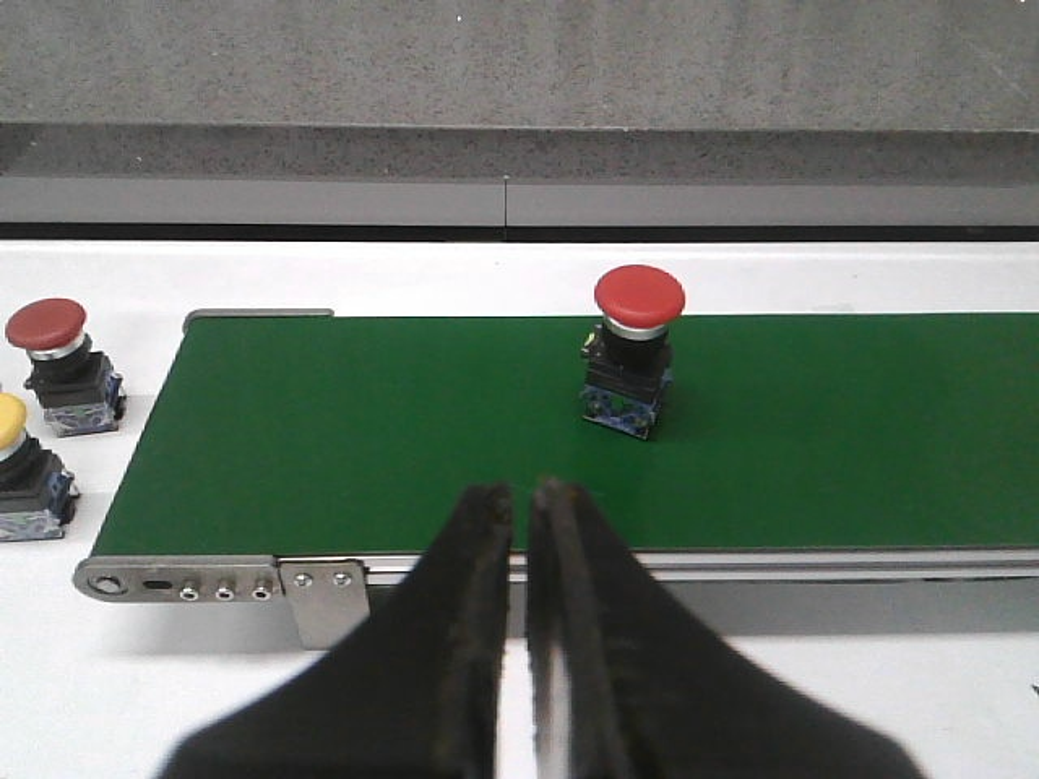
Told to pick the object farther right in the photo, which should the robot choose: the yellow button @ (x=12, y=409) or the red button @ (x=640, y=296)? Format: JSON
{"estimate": "the red button"}
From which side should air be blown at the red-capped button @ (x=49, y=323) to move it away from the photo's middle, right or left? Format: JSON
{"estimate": "right"}
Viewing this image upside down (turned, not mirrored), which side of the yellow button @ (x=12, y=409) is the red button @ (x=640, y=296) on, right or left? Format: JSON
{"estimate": "left"}
